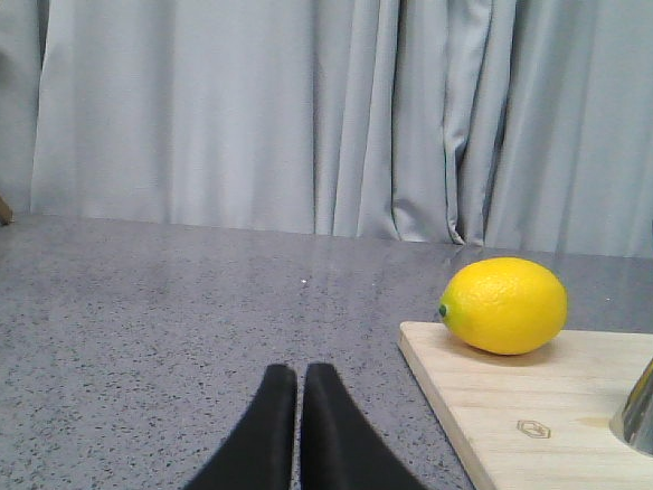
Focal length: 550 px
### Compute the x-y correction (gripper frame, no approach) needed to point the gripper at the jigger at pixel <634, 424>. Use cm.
Right: 17.7 centimeters, down: 11.8 centimeters.

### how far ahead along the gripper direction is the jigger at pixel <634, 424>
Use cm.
Roughly 14.0 centimeters.

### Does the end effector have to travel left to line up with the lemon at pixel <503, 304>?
Nope.

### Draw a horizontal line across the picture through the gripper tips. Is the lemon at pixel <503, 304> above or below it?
Above.

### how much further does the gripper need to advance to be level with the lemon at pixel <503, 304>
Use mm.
Roughly 216 millimeters.

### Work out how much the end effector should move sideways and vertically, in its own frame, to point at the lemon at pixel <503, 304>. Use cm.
Right: 13.1 centimeters, down: 8.6 centimeters.

